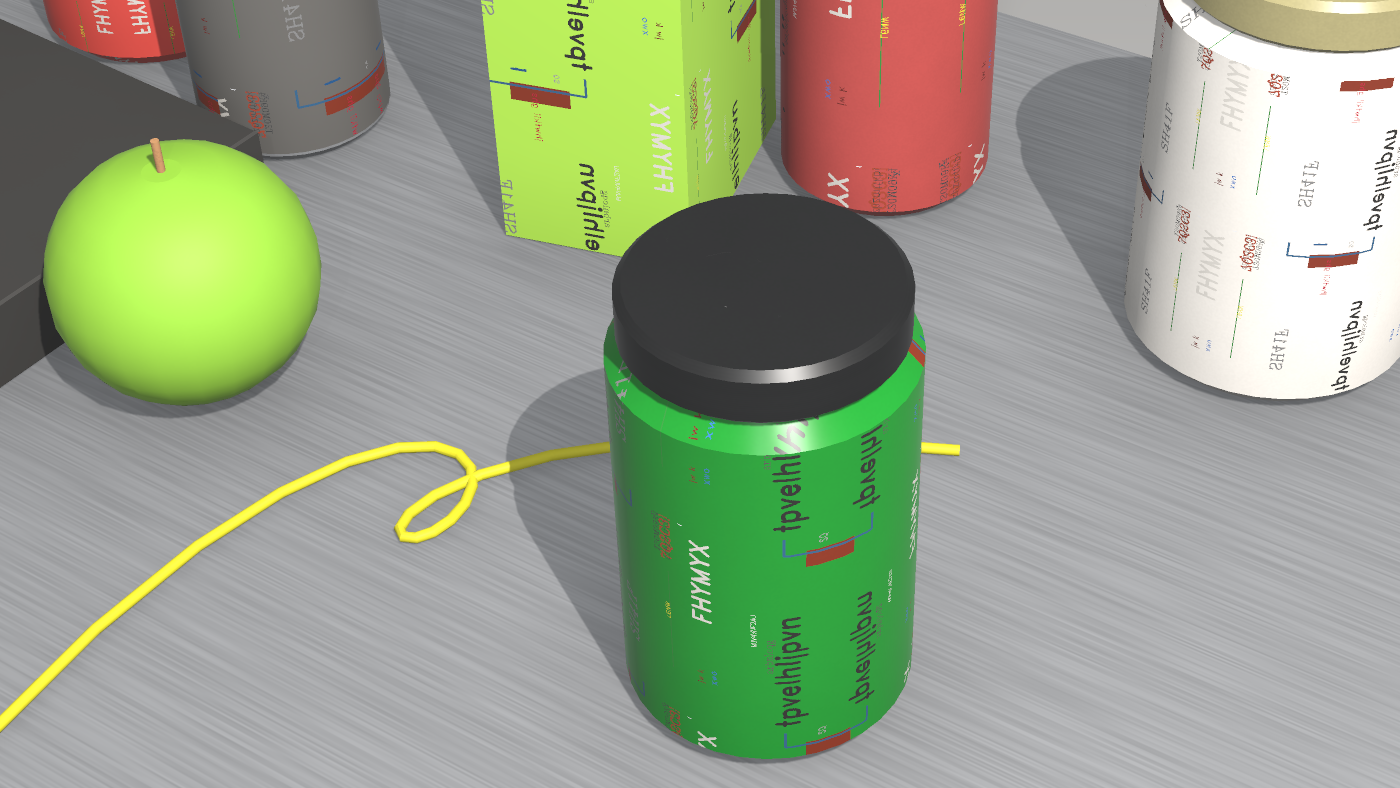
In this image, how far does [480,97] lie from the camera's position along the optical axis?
799 millimetres

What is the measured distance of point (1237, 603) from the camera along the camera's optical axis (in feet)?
1.99

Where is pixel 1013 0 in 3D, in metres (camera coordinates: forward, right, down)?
(2.531, 0.347, -0.436)

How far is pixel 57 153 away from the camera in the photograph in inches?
28.79

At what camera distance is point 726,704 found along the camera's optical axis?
55.2 centimetres

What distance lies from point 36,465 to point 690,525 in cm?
23.9

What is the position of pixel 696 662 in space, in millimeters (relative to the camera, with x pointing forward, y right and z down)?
(546, -1, 64)

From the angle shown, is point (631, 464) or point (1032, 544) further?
point (1032, 544)

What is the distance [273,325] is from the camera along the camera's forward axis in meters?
0.65

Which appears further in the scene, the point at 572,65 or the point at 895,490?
the point at 572,65

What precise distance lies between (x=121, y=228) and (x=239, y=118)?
13.7cm

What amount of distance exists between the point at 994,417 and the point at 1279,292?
0.290 ft

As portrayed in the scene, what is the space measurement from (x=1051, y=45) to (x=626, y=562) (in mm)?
341

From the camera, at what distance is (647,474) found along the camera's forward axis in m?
0.52

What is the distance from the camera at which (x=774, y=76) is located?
0.77 meters

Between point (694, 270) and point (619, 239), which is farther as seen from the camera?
point (619, 239)

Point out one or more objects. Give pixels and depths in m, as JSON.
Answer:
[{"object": "jar", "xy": [766, 471], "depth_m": 0.499}]

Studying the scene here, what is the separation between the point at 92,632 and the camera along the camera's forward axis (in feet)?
1.99
